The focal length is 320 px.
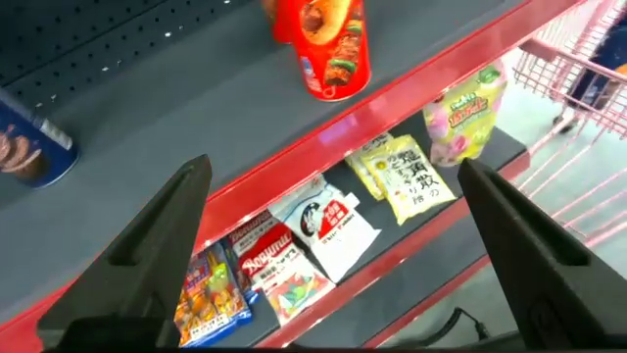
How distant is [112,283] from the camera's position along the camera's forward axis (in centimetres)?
7.1

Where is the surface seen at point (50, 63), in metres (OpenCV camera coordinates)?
(-0.335, -0.153, 0.408)

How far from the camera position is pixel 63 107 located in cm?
44.1

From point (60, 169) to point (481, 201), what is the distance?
40.5 cm

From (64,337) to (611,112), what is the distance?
79.9cm

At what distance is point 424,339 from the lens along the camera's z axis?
0.994 meters

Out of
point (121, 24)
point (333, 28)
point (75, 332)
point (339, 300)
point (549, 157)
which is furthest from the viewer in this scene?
point (549, 157)

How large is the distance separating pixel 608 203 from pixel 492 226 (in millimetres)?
1332

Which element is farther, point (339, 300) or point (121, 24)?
point (339, 300)

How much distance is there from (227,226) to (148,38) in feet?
1.062

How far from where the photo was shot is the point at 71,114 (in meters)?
0.425

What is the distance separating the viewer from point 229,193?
11.13 inches

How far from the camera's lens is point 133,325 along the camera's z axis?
0.207 ft

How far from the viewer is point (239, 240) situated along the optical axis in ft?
2.334

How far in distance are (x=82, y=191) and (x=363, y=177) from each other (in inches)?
20.95

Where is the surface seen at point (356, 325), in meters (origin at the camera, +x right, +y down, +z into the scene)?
(0.131, 0.423, 0.955)

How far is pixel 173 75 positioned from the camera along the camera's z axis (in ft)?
1.356

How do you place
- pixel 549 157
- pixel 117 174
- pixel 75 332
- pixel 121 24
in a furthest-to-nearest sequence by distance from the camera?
pixel 549 157, pixel 121 24, pixel 117 174, pixel 75 332

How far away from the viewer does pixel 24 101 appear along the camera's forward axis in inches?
16.47

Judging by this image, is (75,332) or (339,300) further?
(339,300)

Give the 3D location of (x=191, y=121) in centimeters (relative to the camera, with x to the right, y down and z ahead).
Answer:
(-13.1, -6.7, 34.9)

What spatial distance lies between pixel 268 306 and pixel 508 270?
0.589 meters
